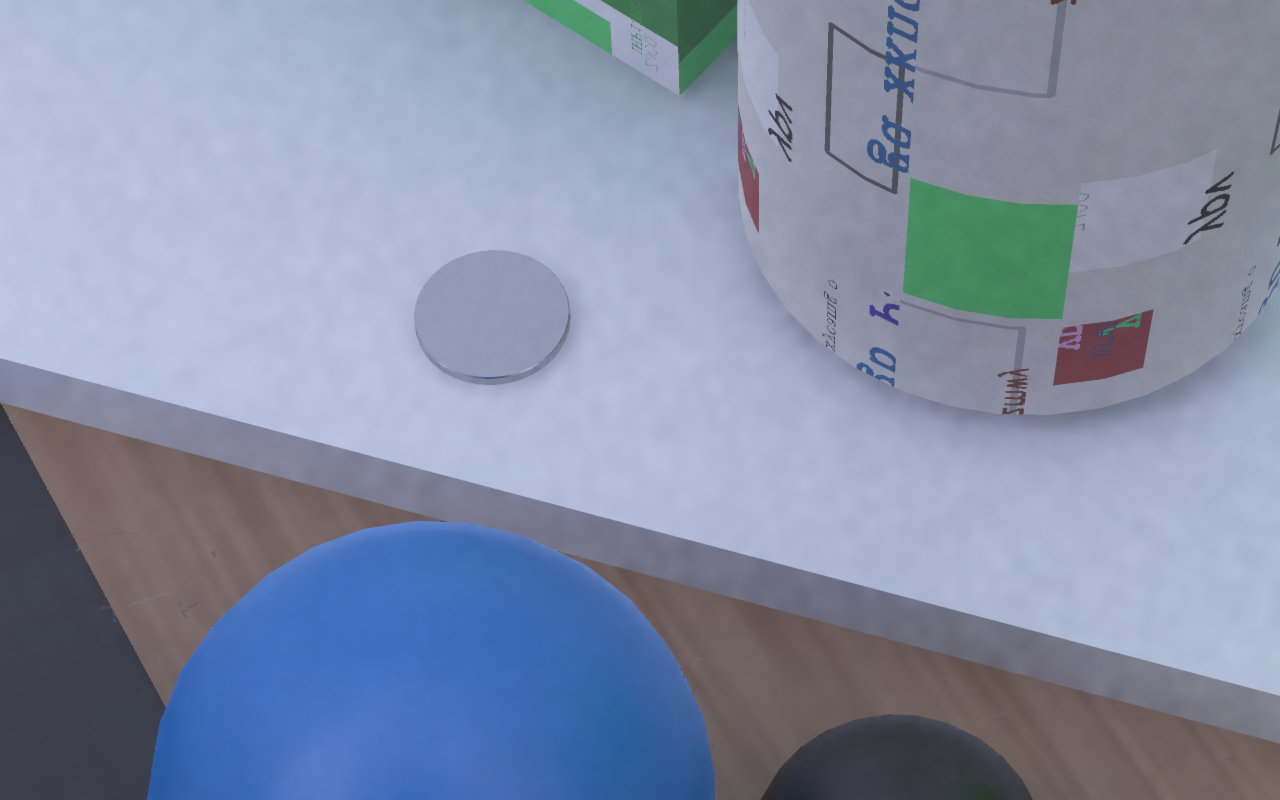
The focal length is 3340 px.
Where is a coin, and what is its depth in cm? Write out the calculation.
Location: (492, 317)
Endpoints: (414, 317), (569, 317)
Apparent size = 569 - 414 = 155 px
Physical size: about 2.3 cm
Distance from the camera = focal length * physical size / apparent size = 3340 * 2.3 / 155 = 49.6 cm
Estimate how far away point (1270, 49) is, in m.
0.421
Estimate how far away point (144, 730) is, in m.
0.476
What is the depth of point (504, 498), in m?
0.481
